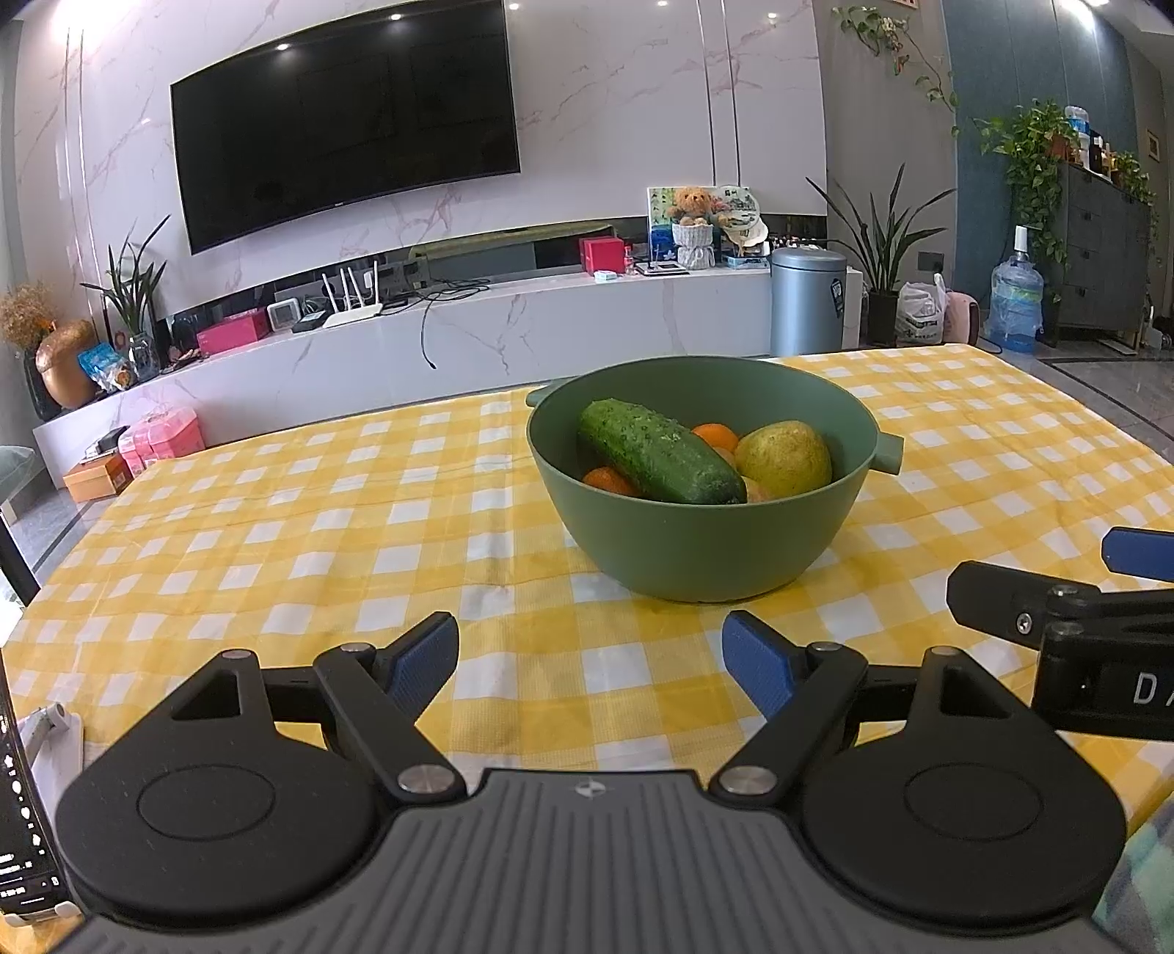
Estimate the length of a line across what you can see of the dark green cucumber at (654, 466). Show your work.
True span ≈ 3.7 cm
Opposite edges: (636, 486), (688, 430)
Span in pixels = √((688 − 636)² + (486 − 430)²) = 76 px
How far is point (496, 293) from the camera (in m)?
1.618
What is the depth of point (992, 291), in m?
1.851
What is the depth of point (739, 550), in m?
0.232
